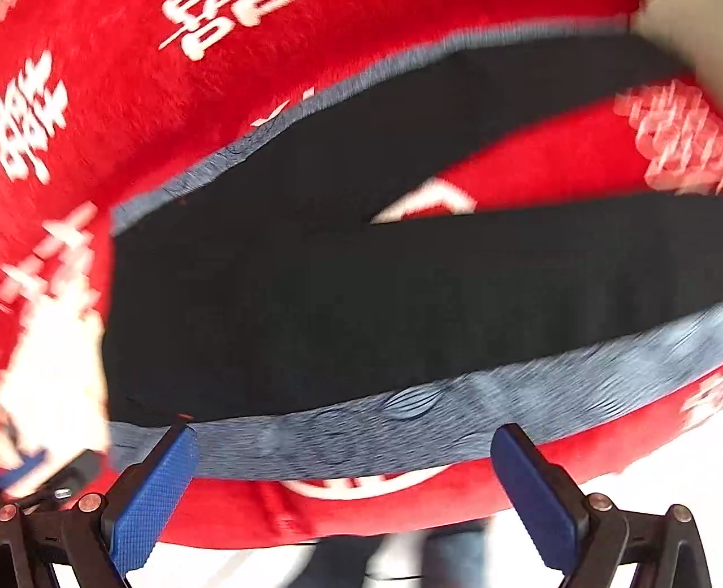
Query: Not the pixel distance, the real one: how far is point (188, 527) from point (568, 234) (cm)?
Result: 44.7
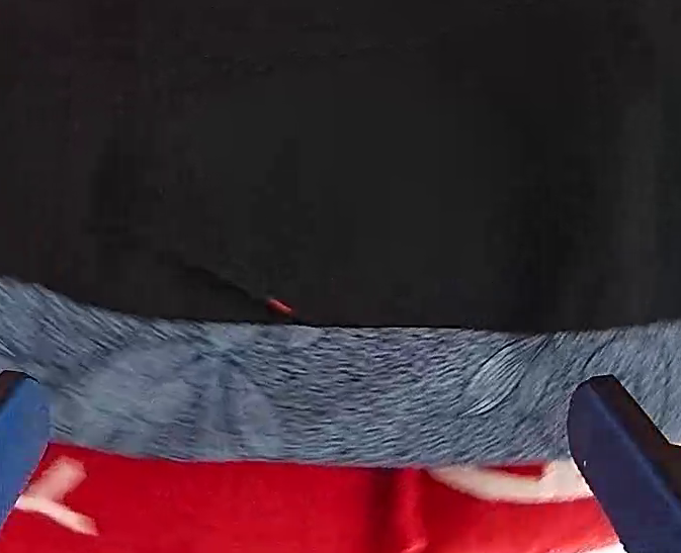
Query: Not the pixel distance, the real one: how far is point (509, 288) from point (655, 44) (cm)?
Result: 14.2
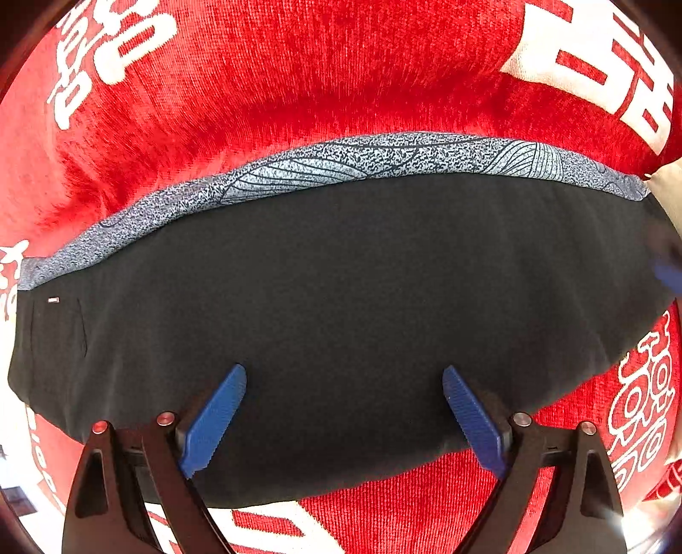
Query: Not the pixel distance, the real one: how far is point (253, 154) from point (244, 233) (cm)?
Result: 6.6
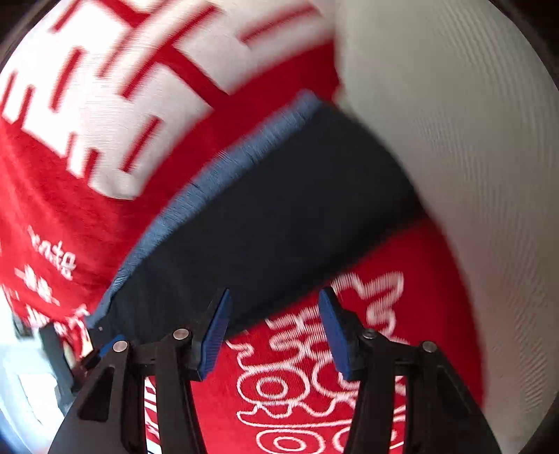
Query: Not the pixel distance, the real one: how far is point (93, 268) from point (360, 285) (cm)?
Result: 51.9
